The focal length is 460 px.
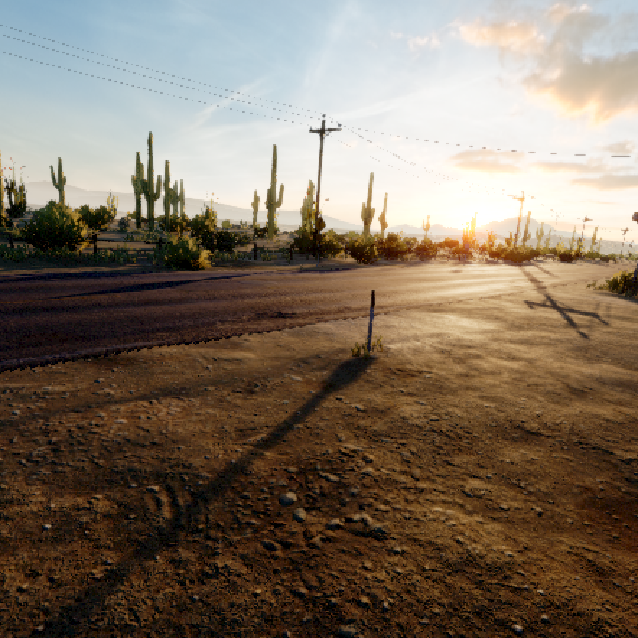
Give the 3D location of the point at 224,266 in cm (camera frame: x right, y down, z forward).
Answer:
(-406, -225, 2118)

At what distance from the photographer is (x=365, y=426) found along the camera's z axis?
5.15 meters

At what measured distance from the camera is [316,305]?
12100 millimetres

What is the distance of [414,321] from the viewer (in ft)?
37.7

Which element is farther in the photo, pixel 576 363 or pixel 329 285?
pixel 329 285

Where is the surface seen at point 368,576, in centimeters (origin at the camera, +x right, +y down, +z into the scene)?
(33, 166, 284)

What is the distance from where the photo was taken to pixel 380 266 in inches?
1129

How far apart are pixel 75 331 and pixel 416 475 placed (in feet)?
20.2

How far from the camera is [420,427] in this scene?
517cm

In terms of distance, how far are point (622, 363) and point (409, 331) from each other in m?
4.60

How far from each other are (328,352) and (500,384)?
2.85m

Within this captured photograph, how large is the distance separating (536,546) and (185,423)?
3.45 meters

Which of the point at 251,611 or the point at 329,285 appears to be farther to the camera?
the point at 329,285

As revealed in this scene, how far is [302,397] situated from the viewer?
584 centimetres

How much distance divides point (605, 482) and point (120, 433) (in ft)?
15.7

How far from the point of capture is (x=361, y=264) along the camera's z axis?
94.2ft

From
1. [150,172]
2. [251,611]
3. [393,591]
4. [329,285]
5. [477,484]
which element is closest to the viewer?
[251,611]

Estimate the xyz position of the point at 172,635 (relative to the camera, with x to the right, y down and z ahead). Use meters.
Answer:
(-0.76, 1.67, 2.41)

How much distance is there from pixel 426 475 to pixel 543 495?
3.63 feet

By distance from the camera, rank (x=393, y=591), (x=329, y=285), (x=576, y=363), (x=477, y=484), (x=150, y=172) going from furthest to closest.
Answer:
1. (x=150, y=172)
2. (x=329, y=285)
3. (x=576, y=363)
4. (x=477, y=484)
5. (x=393, y=591)

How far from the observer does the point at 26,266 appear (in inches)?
628

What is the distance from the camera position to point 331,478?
401cm

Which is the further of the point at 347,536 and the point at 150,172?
the point at 150,172
